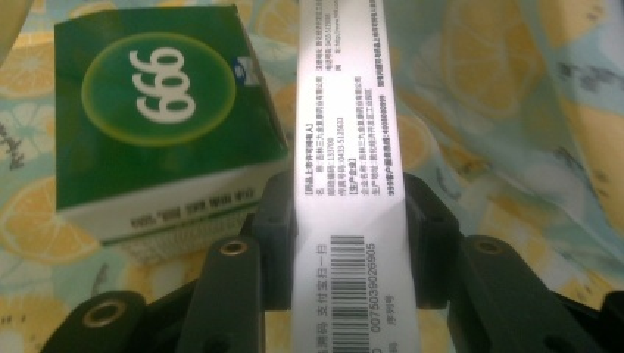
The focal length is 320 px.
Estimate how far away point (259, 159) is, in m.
0.110
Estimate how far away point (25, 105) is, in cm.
18.6
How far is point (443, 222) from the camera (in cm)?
7.3
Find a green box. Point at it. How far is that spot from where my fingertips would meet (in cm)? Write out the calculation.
Where the fingertips would meet: pixel (339, 197), depth ≈ 11.4 cm
Green box: pixel (172, 150), depth ≈ 11.0 cm
Forward = object depth - fingertip depth = 11.0 - 11.4 = -0.4 cm
Right of the fingertips ≈ -5.8 cm
Down from the fingertips ≈ -1.6 cm
Total distance = √(forward² + right² + down²) = √((-0.4)² + (-5.8)² + (-1.6)²) = 6.0 cm
